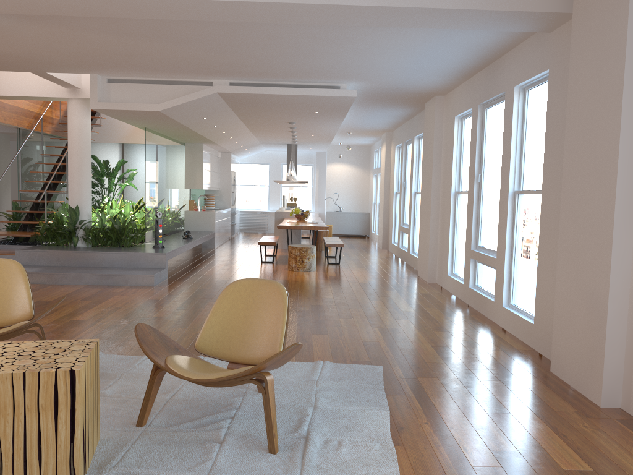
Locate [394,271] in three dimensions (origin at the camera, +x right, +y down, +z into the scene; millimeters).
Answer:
(1290, 571, 9118)

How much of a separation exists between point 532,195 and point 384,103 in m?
4.19

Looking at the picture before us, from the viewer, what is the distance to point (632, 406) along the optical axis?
3.26 meters

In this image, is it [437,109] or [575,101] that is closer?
[575,101]

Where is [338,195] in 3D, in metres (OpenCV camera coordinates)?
(0.65, -1.24, 16.30)

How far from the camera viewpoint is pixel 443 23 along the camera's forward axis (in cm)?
431

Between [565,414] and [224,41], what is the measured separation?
4.31 m

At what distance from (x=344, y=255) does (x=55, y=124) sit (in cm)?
631

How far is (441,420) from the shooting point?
3120mm

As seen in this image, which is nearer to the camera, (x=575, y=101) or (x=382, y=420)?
(x=382, y=420)

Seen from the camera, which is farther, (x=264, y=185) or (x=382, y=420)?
(x=264, y=185)

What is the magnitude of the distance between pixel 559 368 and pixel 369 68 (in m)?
3.88

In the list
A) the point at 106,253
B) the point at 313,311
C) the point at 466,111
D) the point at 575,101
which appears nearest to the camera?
the point at 575,101

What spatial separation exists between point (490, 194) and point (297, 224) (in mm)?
4429

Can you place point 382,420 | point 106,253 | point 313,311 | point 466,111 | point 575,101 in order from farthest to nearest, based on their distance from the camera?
point 106,253 > point 466,111 > point 313,311 > point 575,101 > point 382,420

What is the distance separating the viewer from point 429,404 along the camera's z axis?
3.35 m

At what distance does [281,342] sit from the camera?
9.99 ft

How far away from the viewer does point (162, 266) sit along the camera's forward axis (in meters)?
7.72

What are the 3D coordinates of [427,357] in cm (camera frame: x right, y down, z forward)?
(88, 95, 434)

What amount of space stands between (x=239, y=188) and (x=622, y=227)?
1379cm

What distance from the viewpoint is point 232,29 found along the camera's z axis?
4899mm

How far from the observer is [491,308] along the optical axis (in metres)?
5.72

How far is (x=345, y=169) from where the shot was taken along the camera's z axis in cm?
1651
